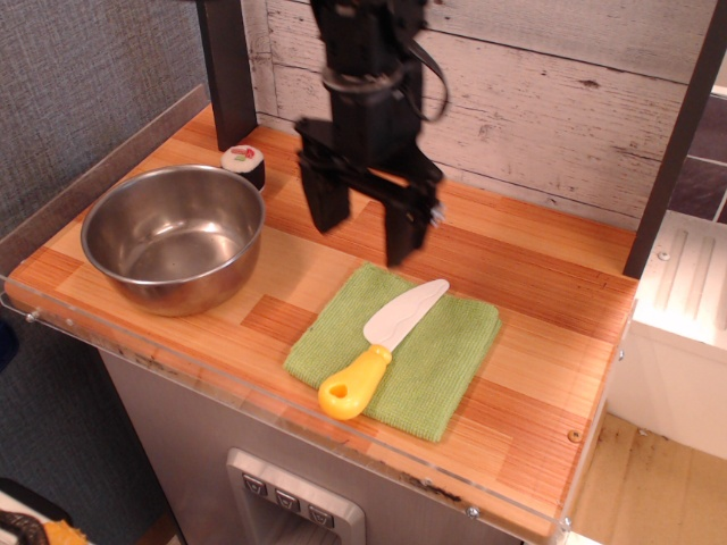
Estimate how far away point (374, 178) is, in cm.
38.4
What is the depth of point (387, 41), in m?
0.33
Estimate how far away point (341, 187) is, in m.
0.42
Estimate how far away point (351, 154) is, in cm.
36.9
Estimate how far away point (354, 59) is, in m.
0.33
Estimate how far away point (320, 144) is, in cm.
40.0
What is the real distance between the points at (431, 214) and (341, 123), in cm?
6.7
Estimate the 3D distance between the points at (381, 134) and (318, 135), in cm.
4.4
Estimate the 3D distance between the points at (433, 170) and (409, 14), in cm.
7.7
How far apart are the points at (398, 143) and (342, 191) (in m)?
0.06
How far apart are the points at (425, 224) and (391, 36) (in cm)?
11.0
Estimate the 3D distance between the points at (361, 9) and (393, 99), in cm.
5.3
